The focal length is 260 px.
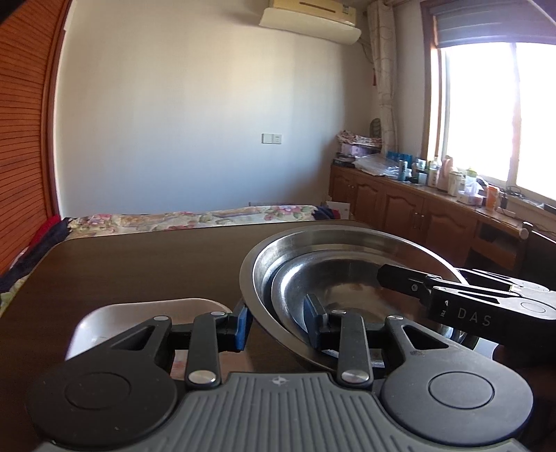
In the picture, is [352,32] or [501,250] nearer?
[501,250]

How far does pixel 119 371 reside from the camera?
5.4 centimetres

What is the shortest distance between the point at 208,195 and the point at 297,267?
1.992 m

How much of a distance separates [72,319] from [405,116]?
228.7cm

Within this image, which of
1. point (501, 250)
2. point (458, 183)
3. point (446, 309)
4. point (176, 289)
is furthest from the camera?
point (458, 183)

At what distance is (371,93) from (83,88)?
2.603 m

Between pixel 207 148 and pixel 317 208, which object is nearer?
pixel 317 208

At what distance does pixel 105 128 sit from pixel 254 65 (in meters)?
1.300

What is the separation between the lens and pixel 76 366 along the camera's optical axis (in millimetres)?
50

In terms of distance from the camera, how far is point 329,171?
231.0cm

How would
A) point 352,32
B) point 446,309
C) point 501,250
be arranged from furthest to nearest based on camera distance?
1. point 352,32
2. point 501,250
3. point 446,309

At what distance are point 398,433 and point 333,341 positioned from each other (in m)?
0.060

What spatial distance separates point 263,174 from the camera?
6.989ft

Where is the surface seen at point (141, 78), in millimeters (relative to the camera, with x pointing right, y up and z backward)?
(-1087, 1262, -1501)

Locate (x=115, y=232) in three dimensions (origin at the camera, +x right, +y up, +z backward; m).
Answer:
(-0.779, 0.037, -1.039)

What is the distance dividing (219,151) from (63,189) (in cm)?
142.8

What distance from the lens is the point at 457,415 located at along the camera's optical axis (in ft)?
0.124

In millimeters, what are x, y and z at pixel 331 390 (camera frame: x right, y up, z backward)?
(12, -36, -54)

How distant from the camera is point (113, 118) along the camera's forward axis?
60.73 inches

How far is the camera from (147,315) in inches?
8.23

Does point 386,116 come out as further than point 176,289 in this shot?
Yes

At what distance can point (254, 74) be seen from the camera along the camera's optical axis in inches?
70.03

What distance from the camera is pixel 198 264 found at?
354mm
